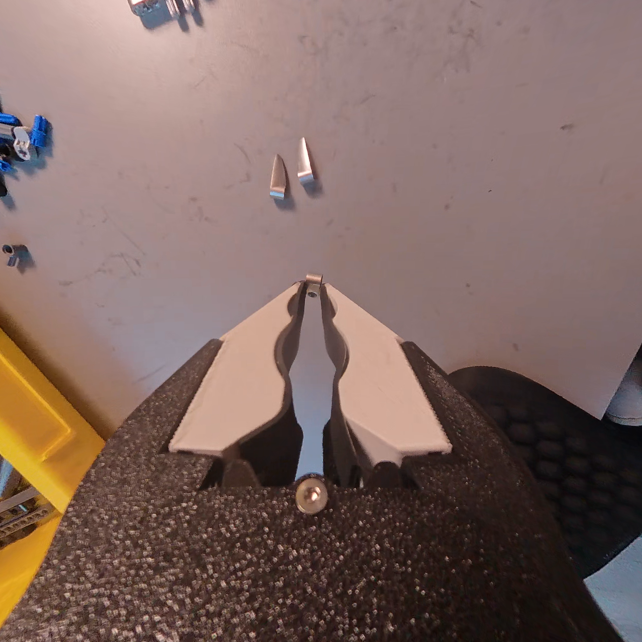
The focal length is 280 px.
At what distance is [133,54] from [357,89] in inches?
4.62

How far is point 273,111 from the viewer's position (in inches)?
5.86

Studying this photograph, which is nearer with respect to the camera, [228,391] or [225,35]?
[228,391]

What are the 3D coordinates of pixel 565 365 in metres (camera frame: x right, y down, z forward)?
(0.156, 0.028, 0.182)

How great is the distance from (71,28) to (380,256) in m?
0.20

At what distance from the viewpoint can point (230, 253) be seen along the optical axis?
6.72 inches

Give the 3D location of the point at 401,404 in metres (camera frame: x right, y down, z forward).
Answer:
(0.021, 0.022, 0.075)

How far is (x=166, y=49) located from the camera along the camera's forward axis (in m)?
0.14

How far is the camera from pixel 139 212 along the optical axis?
16.5cm

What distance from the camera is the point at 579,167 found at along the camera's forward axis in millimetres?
151

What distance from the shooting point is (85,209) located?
0.17 m

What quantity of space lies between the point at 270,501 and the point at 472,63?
0.666ft

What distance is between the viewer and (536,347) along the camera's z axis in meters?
0.18

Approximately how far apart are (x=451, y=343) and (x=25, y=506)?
0.35m

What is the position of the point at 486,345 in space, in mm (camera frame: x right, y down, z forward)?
(105, 15, 181)

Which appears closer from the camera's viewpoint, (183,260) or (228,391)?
(228,391)

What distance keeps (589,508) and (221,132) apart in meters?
0.33

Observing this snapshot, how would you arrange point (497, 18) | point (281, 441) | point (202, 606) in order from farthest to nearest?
point (497, 18)
point (281, 441)
point (202, 606)

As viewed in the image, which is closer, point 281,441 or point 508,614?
point 508,614

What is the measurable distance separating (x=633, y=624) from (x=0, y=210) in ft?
6.98

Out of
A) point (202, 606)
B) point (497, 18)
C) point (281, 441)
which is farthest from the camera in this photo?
point (497, 18)

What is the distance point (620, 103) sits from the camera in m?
0.14

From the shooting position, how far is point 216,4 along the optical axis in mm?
137
